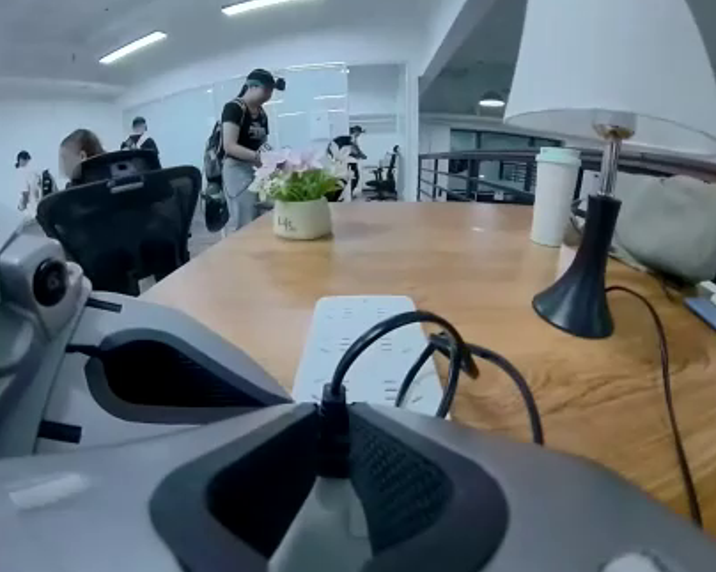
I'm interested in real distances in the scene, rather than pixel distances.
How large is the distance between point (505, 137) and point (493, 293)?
6.54 meters

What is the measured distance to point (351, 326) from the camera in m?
0.21

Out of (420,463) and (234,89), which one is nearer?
(420,463)

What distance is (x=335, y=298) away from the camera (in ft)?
0.82

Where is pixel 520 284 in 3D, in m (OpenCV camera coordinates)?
(0.219, -0.001, 0.336)

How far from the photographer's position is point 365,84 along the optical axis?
339.9 cm

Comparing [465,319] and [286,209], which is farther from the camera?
[286,209]

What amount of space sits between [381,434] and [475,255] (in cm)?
40.4

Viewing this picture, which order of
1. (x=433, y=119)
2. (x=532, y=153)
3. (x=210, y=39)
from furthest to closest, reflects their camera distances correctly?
(x=433, y=119), (x=210, y=39), (x=532, y=153)

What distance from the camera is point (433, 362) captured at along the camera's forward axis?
17.6 centimetres

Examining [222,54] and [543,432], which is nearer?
[543,432]

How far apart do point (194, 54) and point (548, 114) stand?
199.99 inches

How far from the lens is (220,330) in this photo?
9.86 inches

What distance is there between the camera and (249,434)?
0.07m

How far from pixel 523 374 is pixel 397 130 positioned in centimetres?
442.3

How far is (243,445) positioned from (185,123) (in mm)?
5105

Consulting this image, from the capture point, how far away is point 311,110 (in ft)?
10.86

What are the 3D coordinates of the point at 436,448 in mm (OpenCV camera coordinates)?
(23, 46, 69)

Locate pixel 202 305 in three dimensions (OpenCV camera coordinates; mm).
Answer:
(-186, 25, 293)

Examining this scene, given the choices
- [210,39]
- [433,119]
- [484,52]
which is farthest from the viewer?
[433,119]

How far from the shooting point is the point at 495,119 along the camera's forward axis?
15.489 ft

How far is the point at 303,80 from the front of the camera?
3.12 m

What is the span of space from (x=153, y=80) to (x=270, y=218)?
501.9cm
